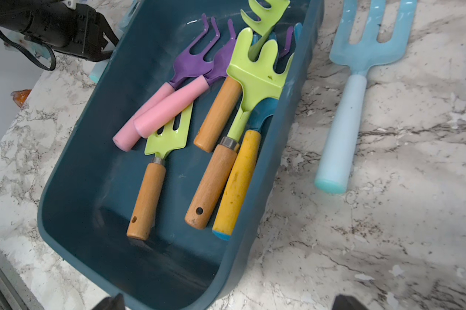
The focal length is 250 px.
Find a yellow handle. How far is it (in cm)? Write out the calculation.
Pixel: (242, 171)
Edge pixels: (220, 237), (255, 131)
Apparent size = sqrt((255 - 220)^2 + (237 - 131)^2) = 112 px
True size ≈ 9.7 cm
Distance from the camera = focal length * true size / apparent size = 250 * 9.7 / 112 = 21.7 cm
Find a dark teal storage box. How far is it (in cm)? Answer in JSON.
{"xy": [171, 274], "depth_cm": 23.7}
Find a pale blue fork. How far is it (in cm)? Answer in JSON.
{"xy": [368, 54], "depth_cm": 23.4}
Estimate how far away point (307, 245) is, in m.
0.207
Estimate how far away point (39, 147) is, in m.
0.468
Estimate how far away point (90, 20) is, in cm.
35.8
